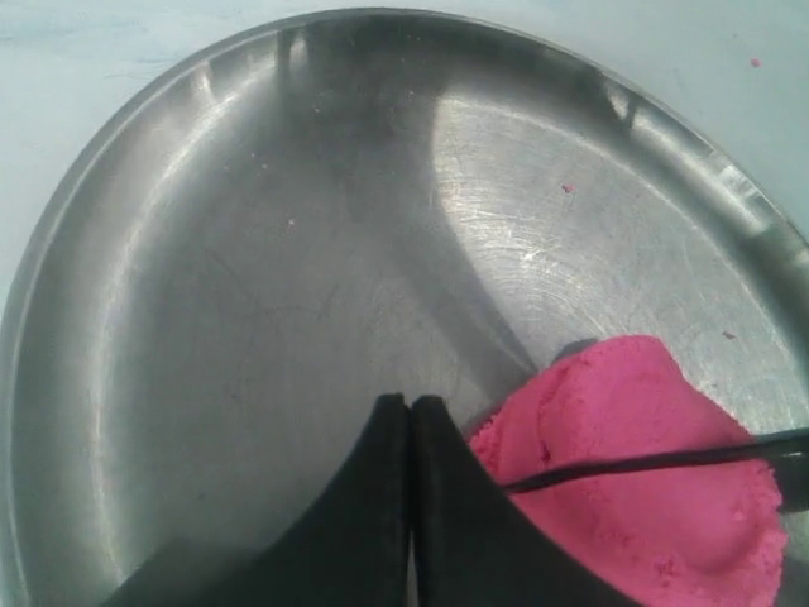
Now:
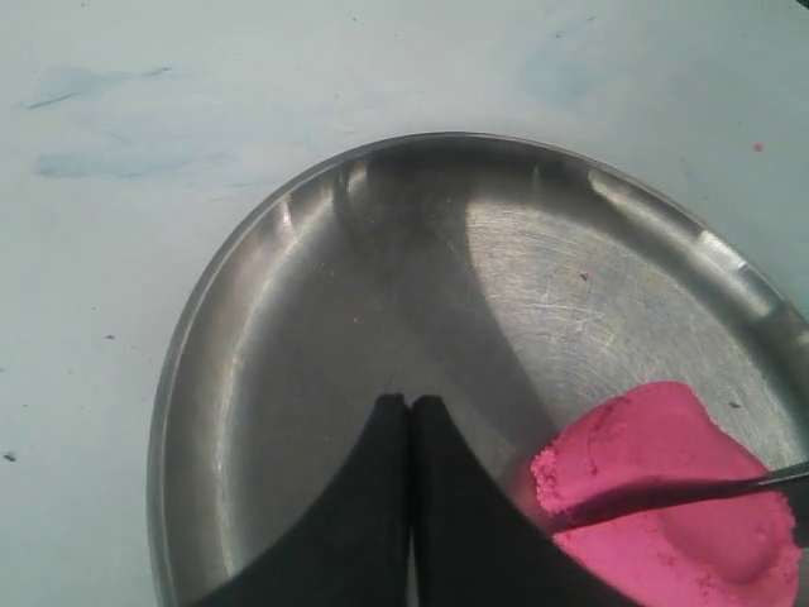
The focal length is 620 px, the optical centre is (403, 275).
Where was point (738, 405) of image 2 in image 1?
[733, 335]
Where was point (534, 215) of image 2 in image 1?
[512, 116]
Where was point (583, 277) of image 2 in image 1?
[565, 189]
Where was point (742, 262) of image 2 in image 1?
[743, 181]
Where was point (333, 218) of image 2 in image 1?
[266, 96]
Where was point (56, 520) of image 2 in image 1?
out of view
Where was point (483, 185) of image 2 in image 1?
[453, 76]
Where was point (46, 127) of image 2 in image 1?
out of view
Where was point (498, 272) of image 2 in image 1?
[467, 178]
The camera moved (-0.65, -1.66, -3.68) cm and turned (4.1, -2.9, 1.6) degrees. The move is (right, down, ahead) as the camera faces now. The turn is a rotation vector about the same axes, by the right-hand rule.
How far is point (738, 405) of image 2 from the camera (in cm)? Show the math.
Same point in image 1: (733, 335)
Lens distortion: small
With the camera's turn undone = (733, 335) rotated by (-4.1, 2.9, -1.6) degrees = (780, 373)
Shift in x = 780 - 738 = 42 px
Pixels from centre = 780 - 403 = 377 px
Depth = (focal length * move right - pixels from centre * move ahead) / shift = (620 * (-0.65) - 377 * (-3.68)) / 42 = (-403 - (-1387.36)) / 42 = 984.36 / 42 = 23.4 cm
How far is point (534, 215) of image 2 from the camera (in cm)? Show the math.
Same point in image 1: (512, 116)
Lens distortion: small
With the camera's turn undone = (512, 116) rotated by (-4.1, 2.9, -1.6) degrees = (539, 158)
Shift in y = 158 - 215 = -57 px
Pixels from centre = 158 - 275 = -117 px
Depth = (focal length * move down - pixels from centre * move ahead) / shift = (620 * (-1.66) - (-117) * (-3.68)) / (-57) = (-1029.2 - 430.56) / (-57) = -1459.76 / (-57) = 25.6 cm
